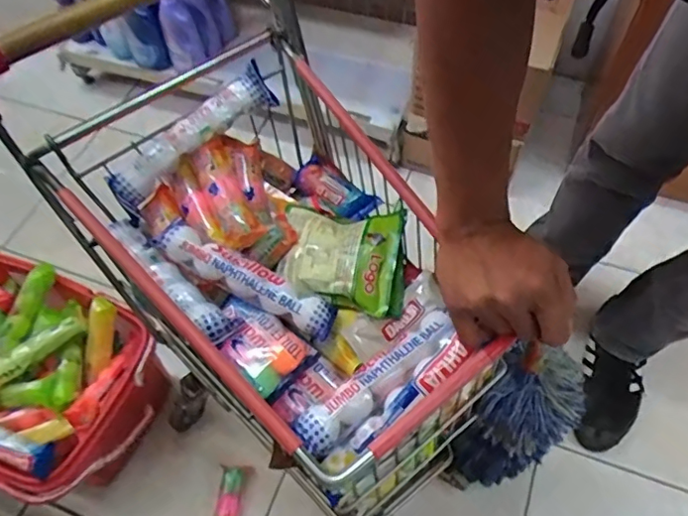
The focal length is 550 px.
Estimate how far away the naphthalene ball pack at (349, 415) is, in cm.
50.7
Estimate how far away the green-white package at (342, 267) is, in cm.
58.8
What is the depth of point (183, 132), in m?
0.598
